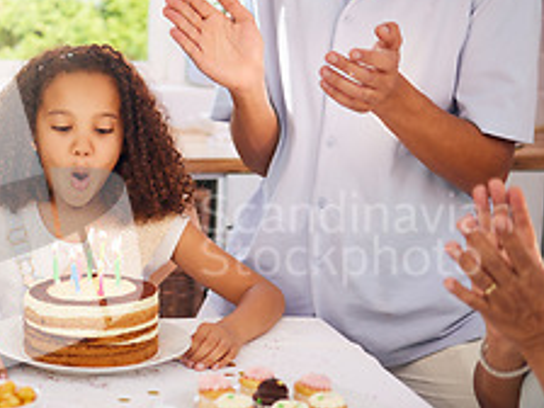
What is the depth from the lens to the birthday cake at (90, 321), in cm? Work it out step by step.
Edges: (21, 317), (159, 317)
Real size across the line of sight ≈ 19.6 cm
Size in the image = 159 - 21 = 138 px
Focal length ≈ 1170 px
Depth = focal length · real size / size in the image = 1170 · 19.6 / 138 = 166.2 cm
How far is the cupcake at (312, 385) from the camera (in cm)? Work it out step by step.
Edges: (293, 396), (331, 381)
Real size across the line of sight ≈ 5.2 cm
Size in the image = √((331 - 293)² + (396 - 381)²) = 41 px
Depth = focal length · real size / size in the image = 1170 · 5.2 / 41 = 148.4 cm
